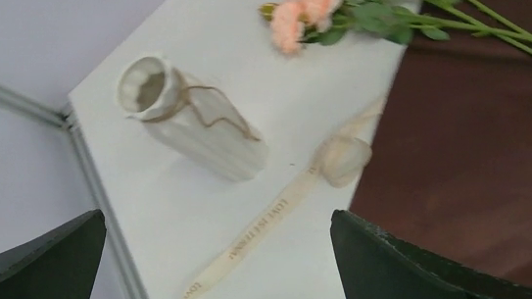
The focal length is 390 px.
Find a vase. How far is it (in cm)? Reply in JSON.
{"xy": [184, 113], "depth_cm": 37.2}
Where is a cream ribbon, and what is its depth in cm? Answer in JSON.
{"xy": [341, 156], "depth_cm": 49.7}
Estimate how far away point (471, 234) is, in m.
0.410
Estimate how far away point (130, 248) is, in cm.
62.1
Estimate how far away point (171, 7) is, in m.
0.711
